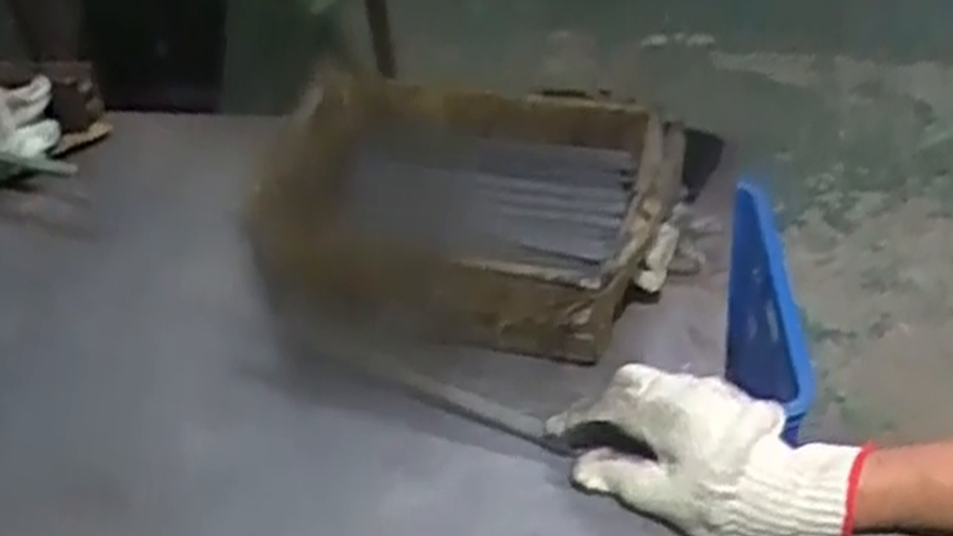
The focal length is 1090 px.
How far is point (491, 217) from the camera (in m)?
0.66
